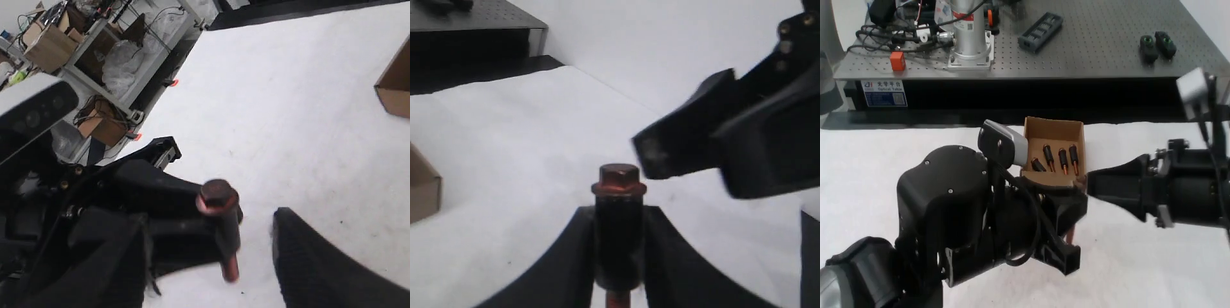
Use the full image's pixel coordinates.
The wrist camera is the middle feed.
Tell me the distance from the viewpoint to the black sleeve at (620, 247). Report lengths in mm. It's roughly 106mm from the lens.
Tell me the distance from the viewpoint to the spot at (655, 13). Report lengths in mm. It's roughly 569mm from the lens.
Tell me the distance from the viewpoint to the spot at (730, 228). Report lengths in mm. It's roughly 461mm from the lens.
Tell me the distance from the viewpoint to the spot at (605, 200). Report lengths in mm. It's roughly 104mm from the lens.
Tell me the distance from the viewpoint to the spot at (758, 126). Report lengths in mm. It's roughly 113mm from the lens.
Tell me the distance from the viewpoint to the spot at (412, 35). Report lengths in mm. It's roughly 492mm from the lens.
